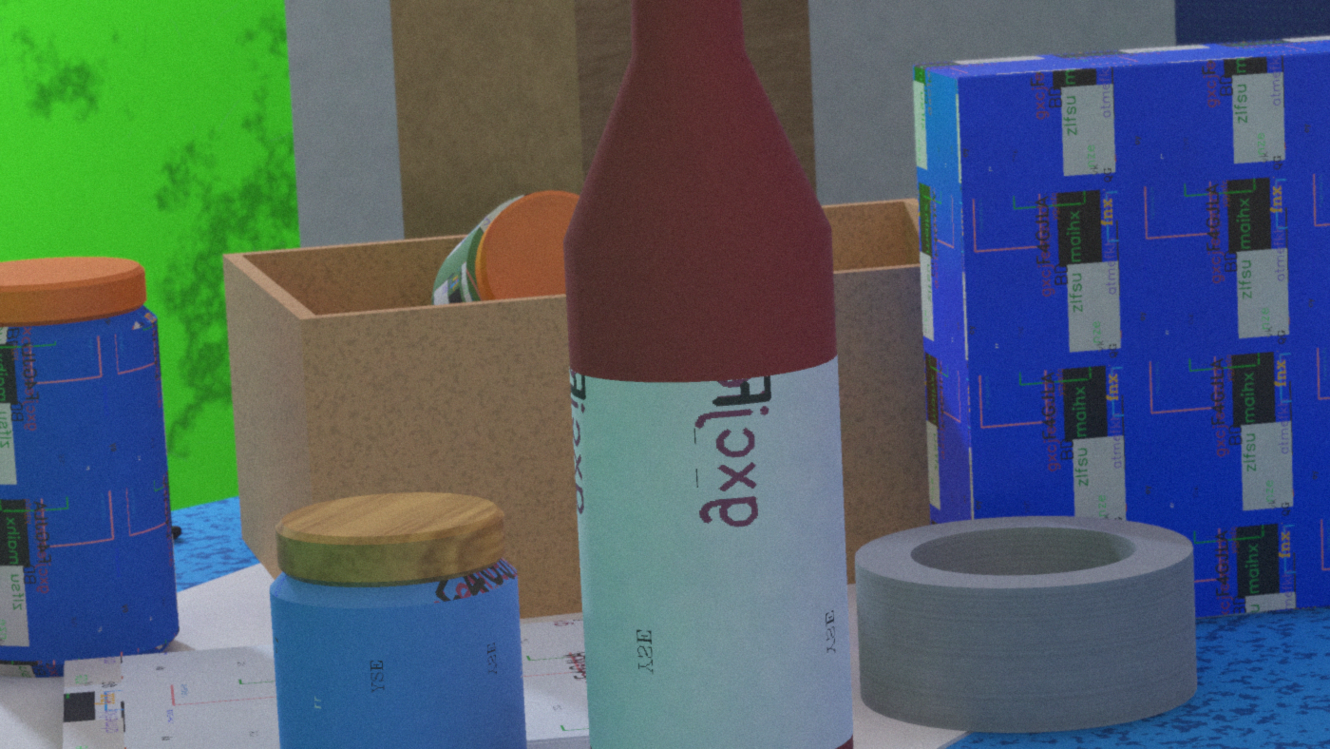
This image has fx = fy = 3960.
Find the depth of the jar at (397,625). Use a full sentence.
The photo places the jar at (397,625) at a depth of 1.14m.
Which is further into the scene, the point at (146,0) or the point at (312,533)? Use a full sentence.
Of the point at (146,0) and the point at (312,533), the one farther from the camera is the point at (146,0).
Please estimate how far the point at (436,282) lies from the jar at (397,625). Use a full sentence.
Going straight from the point at (436,282) to the jar at (397,625) covers 0.48m.
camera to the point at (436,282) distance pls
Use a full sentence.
Looking through the camera, the point at (436,282) is about 1.61m away.
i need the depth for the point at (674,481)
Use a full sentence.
The point at (674,481) appears at a camera distance of 1.09m.
